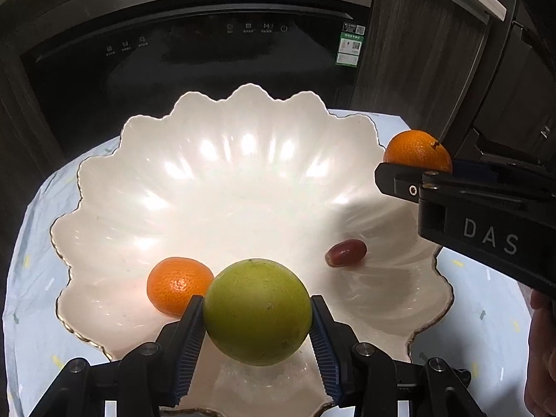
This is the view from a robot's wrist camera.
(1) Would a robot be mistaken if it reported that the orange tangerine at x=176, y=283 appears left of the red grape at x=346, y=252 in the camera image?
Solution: No
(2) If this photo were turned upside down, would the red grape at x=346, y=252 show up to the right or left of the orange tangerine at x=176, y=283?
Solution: Left
